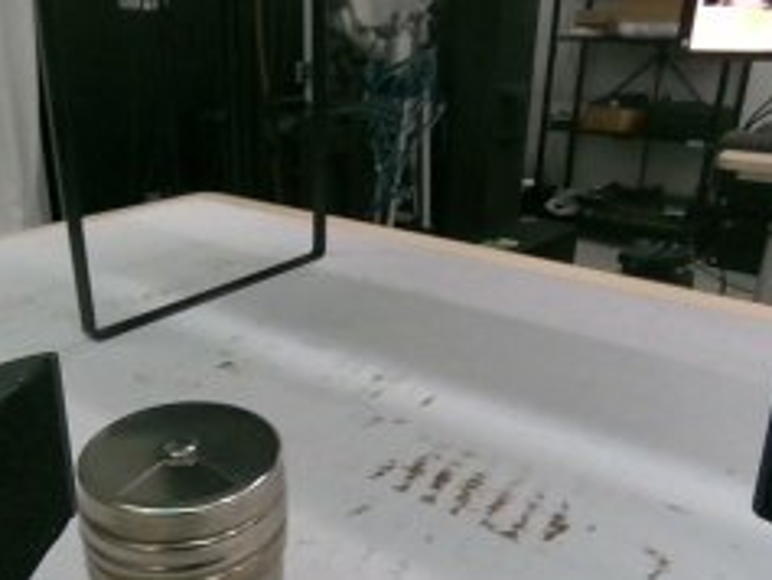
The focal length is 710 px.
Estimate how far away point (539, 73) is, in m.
3.127
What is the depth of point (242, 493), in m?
0.131
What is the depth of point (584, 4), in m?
3.154
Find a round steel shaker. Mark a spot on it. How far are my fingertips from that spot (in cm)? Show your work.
Where the fingertips would meet: pixel (404, 387), depth ≈ 11.2 cm
Round steel shaker: pixel (184, 474), depth ≈ 13.7 cm
Ahead = object depth - fingertip depth = 13.7 - 11.2 = 2.5 cm
Right of the fingertips ≈ -4.1 cm
Down from the fingertips ≈ 1.9 cm
Total distance = sqrt(ahead^2 + right^2 + down^2) = sqrt(2.5^2 + (-4.1)^2 + 1.9^2) = 5.2 cm
